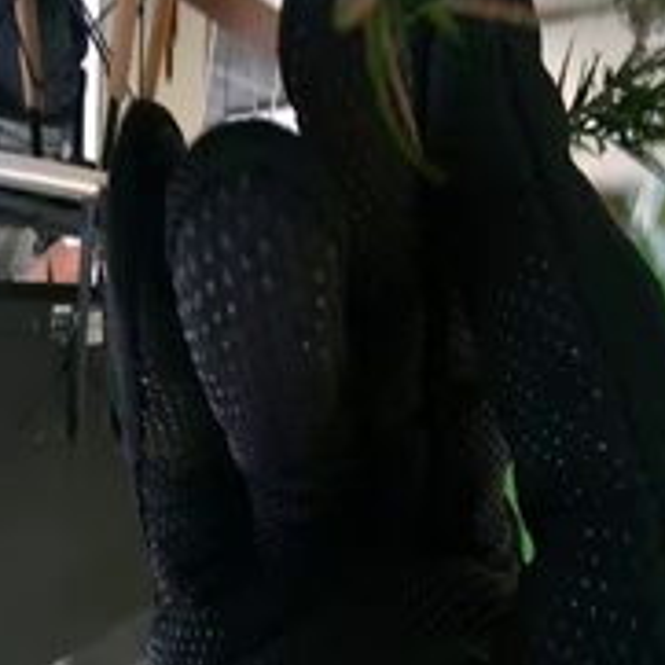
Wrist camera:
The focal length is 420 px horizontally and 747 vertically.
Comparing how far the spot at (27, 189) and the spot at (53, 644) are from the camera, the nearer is the spot at (27, 189).
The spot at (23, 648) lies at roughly 67.5 cm from the camera.
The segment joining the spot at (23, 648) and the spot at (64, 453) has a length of 18.4 cm.
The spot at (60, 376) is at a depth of 67.1 cm.
